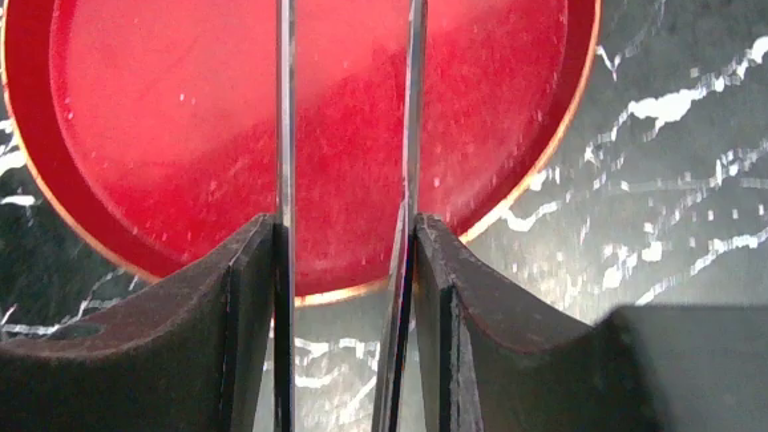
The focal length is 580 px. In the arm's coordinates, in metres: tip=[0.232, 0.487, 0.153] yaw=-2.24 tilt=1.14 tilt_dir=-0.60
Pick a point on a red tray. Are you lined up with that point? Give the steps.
Red tray: at (142, 25)
Spot straight below the gripper: (395, 262)
Gap right in the image ≈ -0.136 m
Gap up in the image ≈ 0.131 m
Image right, in the arm's axes = (cos(yaw), sin(yaw)) = (cos(-2.24), sin(-2.24)) = (-0.620, -0.784)
Image up, in the arm's axes = (-sin(yaw), cos(yaw)) = (0.784, -0.620)
Move = gap right * image right + gap up * image up = -0.136 * (-0.620, -0.784) + 0.131 * (0.784, -0.620) = (0.187, 0.025) m
Goal = tip + move = (0.232, 0.487) + (0.187, 0.025) = (0.419, 0.512) m
Length of the move = sqrt(0.187^2 + 0.025^2) = 0.189 m
Lined up (within 0.02 m)? 0.189 >= 0.02, so no
